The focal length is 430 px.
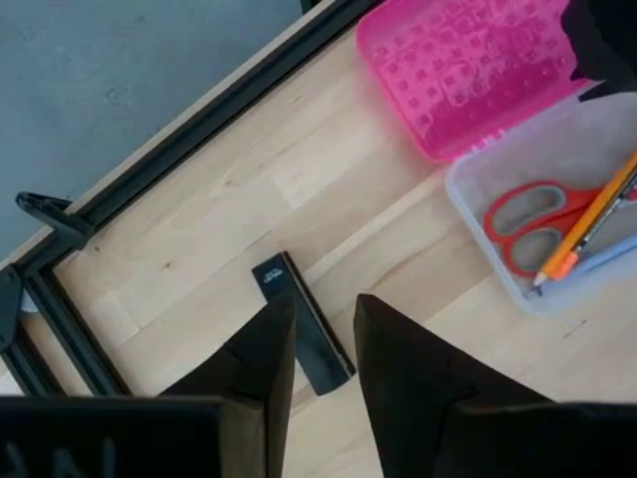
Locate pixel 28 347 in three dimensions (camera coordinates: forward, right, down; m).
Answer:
(0.375, -0.269, 0.100)

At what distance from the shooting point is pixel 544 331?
0.37 metres

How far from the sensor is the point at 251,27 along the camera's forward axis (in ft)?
4.04

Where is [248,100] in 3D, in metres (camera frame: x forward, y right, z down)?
(0.393, -0.065, -0.128)

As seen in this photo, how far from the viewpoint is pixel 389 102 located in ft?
1.27

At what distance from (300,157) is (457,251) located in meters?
0.16

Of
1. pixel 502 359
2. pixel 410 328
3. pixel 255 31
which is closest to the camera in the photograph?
pixel 410 328

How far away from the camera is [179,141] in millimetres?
393

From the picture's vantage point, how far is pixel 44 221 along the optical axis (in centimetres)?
35.8

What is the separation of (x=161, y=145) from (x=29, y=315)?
7.96 inches

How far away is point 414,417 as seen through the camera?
6.8 cm

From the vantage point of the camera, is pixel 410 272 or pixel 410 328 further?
pixel 410 272

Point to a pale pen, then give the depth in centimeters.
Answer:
[631, 243], 36.5 centimeters

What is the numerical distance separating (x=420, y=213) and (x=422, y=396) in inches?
12.83

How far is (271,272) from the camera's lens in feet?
1.15

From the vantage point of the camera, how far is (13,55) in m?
1.29

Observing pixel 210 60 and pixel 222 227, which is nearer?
pixel 222 227

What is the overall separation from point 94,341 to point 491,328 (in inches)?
13.87
